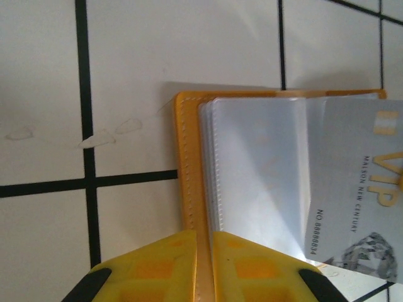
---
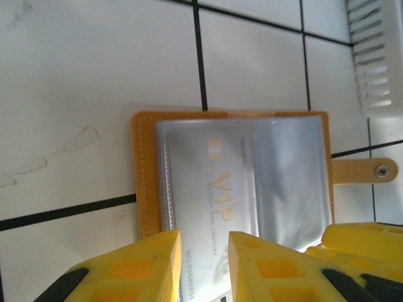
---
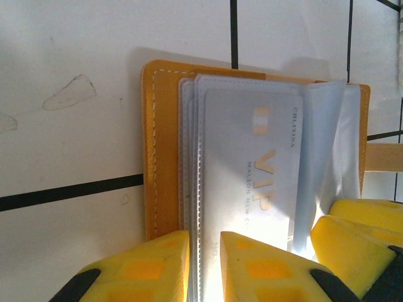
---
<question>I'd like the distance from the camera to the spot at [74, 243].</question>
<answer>0.079 meters.</answer>
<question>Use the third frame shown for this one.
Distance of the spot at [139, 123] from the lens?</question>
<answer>0.086 meters.</answer>
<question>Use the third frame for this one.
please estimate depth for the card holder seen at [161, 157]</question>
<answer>0.086 meters.</answer>
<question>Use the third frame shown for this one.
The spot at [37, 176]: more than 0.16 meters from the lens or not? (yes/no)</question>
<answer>No.</answer>
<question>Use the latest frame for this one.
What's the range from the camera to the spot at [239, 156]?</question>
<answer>0.097 meters.</answer>
